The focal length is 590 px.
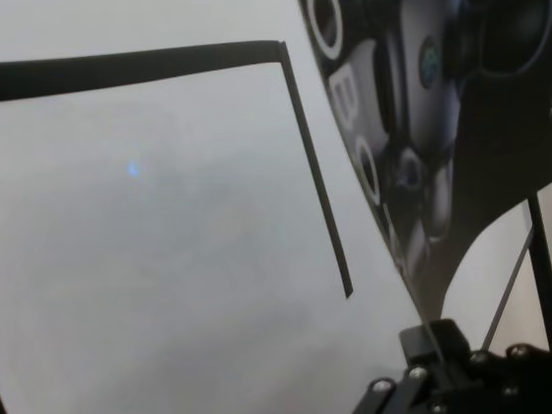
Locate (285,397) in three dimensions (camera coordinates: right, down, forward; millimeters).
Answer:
(6, 124, 383)

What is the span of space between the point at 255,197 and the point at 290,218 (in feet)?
0.13

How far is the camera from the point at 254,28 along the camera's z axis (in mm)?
395

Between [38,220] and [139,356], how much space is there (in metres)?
0.08

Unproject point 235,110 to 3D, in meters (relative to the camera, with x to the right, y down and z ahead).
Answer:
(-0.025, -0.059, 0.369)

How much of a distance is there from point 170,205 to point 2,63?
10.5 centimetres

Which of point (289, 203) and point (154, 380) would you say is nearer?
point (154, 380)

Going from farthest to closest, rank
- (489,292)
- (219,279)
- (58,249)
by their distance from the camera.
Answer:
(489,292), (219,279), (58,249)

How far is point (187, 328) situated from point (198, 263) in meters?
0.04

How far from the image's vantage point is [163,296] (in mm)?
303

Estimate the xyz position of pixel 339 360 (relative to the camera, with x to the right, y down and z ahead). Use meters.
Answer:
(0.049, 0.118, 0.450)

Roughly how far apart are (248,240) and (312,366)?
11.3cm

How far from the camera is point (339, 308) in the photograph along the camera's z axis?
45.8 centimetres

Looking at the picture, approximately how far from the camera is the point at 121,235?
285mm

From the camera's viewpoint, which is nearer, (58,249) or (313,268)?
(58,249)

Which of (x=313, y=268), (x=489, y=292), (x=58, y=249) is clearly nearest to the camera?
(x=58, y=249)

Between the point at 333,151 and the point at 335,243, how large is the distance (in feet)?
0.25

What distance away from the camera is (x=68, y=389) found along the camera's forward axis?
0.823 ft

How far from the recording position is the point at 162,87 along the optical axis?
31.7 centimetres

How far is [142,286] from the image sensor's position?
0.29 m

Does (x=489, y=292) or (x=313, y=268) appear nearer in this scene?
(x=313, y=268)

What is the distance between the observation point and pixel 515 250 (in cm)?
117.5

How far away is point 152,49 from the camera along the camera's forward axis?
313 millimetres
